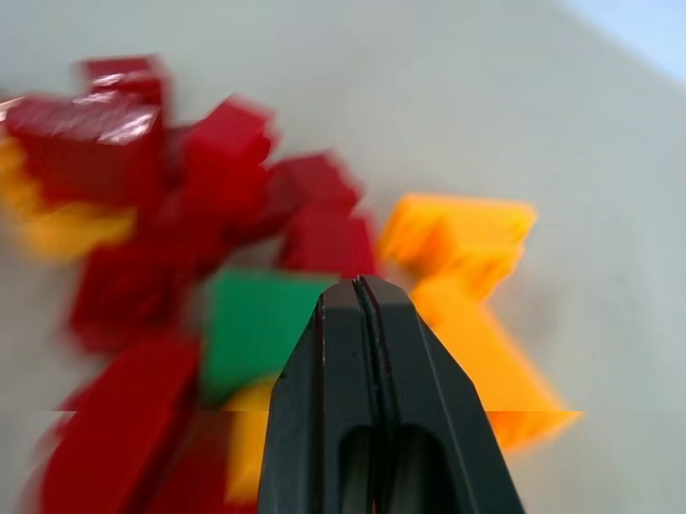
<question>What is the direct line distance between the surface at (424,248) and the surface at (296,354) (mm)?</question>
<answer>109 millimetres.</answer>
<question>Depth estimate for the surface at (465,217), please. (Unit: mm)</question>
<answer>162 millimetres.</answer>
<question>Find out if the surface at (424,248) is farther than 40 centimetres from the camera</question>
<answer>No.</answer>
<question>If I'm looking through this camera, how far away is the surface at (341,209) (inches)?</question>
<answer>6.6 inches.</answer>
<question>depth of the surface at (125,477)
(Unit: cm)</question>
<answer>8.5 centimetres.</answer>
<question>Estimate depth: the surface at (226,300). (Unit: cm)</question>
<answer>11.3 centimetres.</answer>
